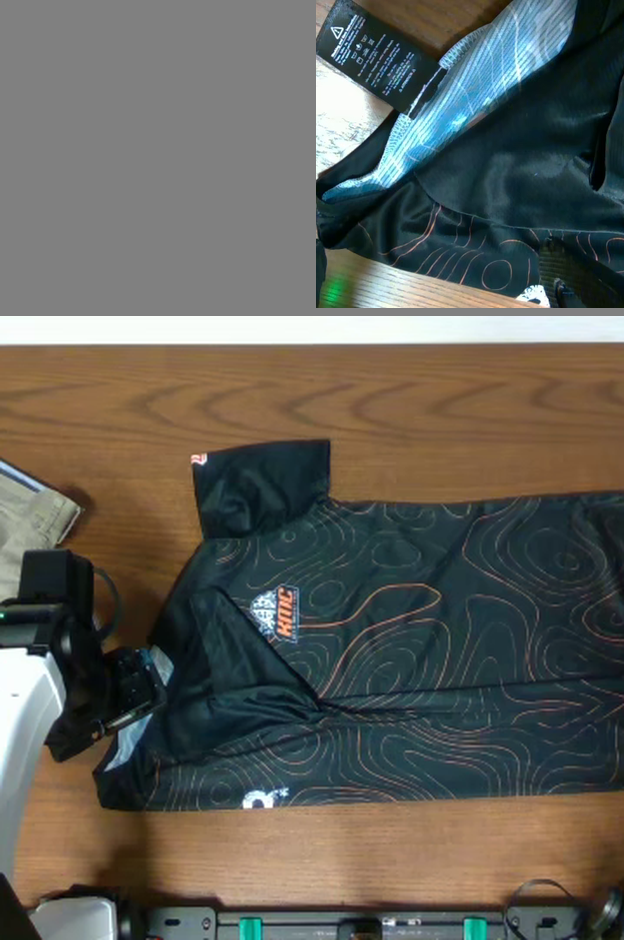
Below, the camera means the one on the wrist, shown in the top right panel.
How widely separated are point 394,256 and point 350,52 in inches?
5.19

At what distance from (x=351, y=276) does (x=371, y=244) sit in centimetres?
4.4

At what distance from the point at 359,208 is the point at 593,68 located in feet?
0.51

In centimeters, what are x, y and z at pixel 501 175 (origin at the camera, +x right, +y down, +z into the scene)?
(1.8, 1.3, 17.1)

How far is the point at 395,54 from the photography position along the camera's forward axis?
128mm

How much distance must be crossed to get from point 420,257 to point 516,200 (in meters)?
0.08

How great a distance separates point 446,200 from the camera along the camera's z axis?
0.17 metres

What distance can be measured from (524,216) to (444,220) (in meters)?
0.05

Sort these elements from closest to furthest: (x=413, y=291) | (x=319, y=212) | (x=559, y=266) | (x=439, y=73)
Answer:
(x=559, y=266), (x=439, y=73), (x=319, y=212), (x=413, y=291)

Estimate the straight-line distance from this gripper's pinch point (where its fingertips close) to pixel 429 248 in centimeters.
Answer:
9.9

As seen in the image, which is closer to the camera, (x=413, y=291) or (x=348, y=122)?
(x=348, y=122)

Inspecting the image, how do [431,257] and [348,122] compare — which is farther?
[431,257]

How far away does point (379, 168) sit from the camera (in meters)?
0.15

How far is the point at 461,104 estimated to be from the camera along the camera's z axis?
0.470 feet

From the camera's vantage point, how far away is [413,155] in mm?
152

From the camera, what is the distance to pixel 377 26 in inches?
4.82

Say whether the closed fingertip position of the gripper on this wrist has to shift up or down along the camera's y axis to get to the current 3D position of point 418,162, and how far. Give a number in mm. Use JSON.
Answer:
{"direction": "up", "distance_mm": 29}

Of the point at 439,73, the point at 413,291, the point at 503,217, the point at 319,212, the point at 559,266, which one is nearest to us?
the point at 559,266

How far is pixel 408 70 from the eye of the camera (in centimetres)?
13.1

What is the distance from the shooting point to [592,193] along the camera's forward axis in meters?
0.19

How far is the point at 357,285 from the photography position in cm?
20.1

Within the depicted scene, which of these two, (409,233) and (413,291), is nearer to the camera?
(409,233)

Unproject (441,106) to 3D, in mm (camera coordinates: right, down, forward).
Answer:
(-15, -24, 141)

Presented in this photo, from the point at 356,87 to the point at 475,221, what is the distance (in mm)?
110

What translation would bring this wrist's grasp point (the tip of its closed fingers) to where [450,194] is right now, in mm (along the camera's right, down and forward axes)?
(2, -9, 75)

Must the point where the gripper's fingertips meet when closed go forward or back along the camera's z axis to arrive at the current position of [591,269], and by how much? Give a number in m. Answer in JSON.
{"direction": "back", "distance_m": 0.022}

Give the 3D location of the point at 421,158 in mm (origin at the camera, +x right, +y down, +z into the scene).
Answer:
(-28, 3, 156)
